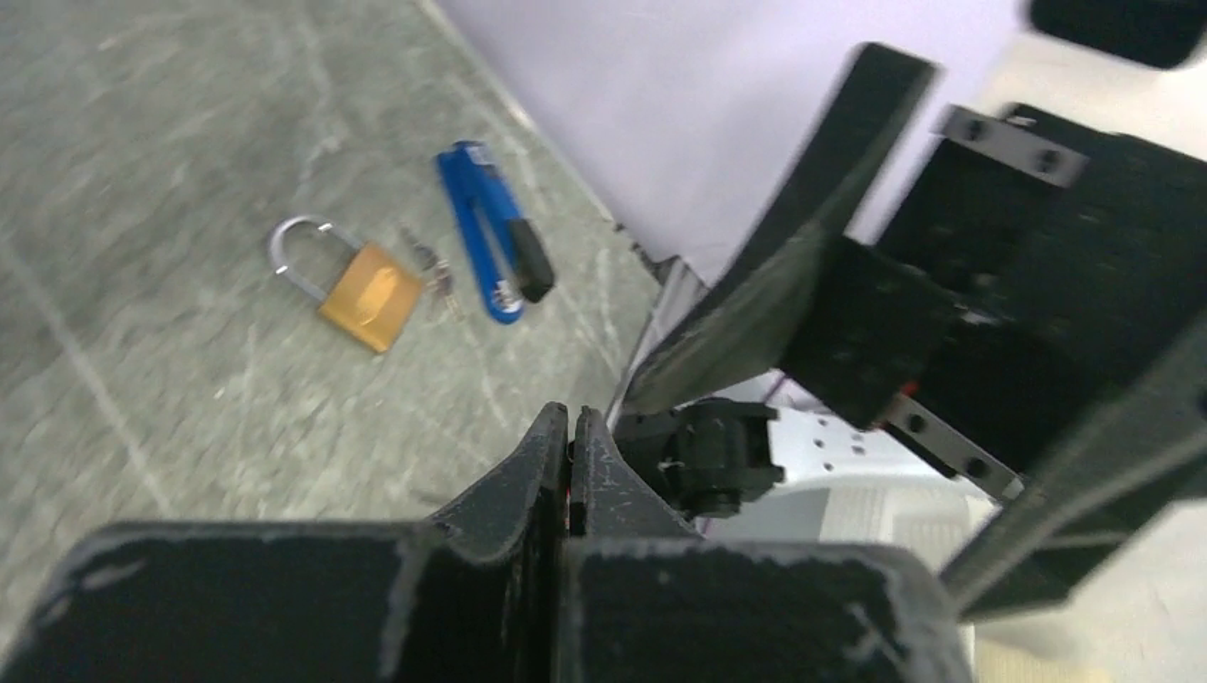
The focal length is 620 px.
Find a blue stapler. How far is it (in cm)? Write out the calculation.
Location: (504, 249)
Edges: (468, 141), (523, 301)
Size in the image = √((523 - 468)² + (301 - 141)²) = 169 px
True size ≈ 13.8 cm
Distance = focal length × true size / size in the image = 620 × 13.8 / 169 = 50.6 cm
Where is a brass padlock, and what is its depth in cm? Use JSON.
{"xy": [366, 305], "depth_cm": 41.5}
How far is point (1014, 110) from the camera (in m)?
0.169
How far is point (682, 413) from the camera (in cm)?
48.6
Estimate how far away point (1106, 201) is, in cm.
14.8
